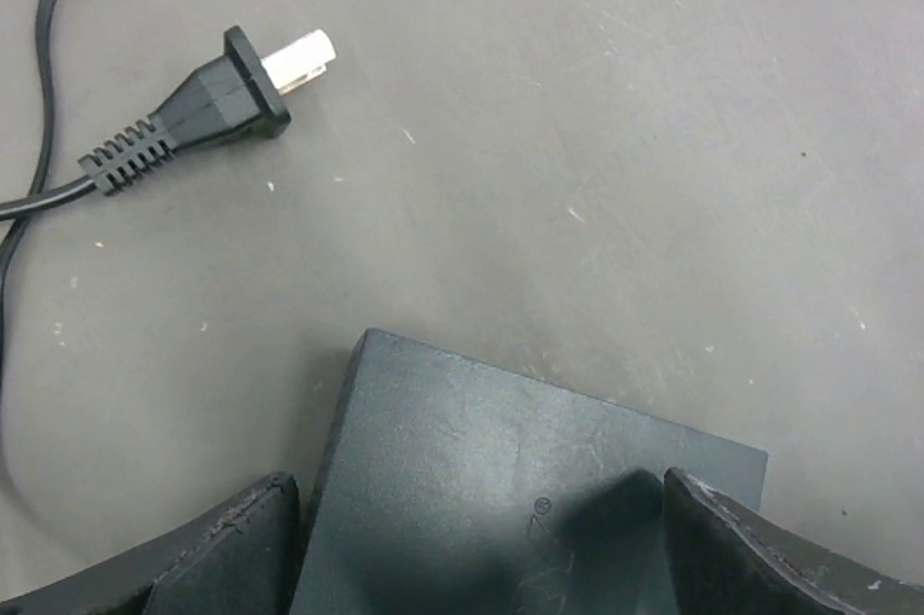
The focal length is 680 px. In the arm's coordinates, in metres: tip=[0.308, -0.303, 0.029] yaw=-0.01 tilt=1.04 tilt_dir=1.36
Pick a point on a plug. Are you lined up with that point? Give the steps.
Plug: pixel (231, 99)
Spot straight below the gripper: (481, 489)
Gap right in the image ~ -0.056 m
Gap up in the image ~ 0.078 m
Image right, in the arm's axes = (cos(yaw), sin(yaw)) = (cos(-0.01), sin(-0.01)) = (1.000, -0.010)
Image up, in the arm's axes = (-sin(yaw), cos(yaw)) = (0.010, 1.000)
Move = gap right * image right + gap up * image up = -0.056 * (1.000, -0.010) + 0.078 * (0.010, 1.000) = (-0.055, 0.079) m
New position = tip + move = (0.308, -0.303) + (-0.055, 0.079) = (0.253, -0.224) m
Distance to move = sqrt((-0.055)**2 + 0.079**2) = 0.096 m
Lined up (within 0.02 m)? 0.096 >= 0.02, so no
